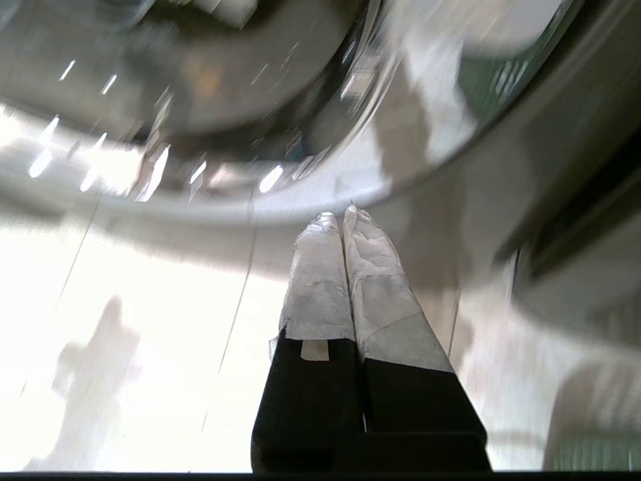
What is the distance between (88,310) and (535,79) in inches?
31.24

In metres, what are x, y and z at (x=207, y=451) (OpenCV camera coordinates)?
(-0.174, 0.324, 0.649)

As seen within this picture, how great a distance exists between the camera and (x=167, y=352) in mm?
711

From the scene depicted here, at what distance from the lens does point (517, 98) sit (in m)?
0.201

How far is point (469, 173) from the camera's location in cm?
27.6

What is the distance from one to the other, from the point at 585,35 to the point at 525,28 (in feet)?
0.079

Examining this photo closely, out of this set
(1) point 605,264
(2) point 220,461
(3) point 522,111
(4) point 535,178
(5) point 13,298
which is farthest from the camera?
(5) point 13,298

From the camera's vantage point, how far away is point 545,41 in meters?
0.165

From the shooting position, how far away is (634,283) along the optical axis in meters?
0.374

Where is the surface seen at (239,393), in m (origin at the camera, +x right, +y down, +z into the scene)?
(-0.128, 0.242, 0.672)

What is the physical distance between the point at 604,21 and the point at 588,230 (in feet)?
0.830

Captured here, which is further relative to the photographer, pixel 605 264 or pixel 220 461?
pixel 220 461

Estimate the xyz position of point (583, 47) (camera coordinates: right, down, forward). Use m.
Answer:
(0.102, -0.075, 0.168)

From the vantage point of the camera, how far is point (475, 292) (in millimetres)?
673

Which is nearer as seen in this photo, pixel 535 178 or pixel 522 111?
pixel 522 111

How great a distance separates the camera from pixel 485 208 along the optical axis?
331 mm

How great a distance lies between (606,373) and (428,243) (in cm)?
39.7

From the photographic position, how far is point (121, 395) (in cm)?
69.8

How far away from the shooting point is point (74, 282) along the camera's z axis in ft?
2.575

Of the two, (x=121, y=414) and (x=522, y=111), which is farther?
(x=121, y=414)

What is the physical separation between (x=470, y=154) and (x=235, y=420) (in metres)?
0.567

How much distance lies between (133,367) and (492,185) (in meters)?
0.652

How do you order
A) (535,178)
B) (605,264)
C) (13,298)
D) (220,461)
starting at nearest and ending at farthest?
(535,178)
(605,264)
(220,461)
(13,298)
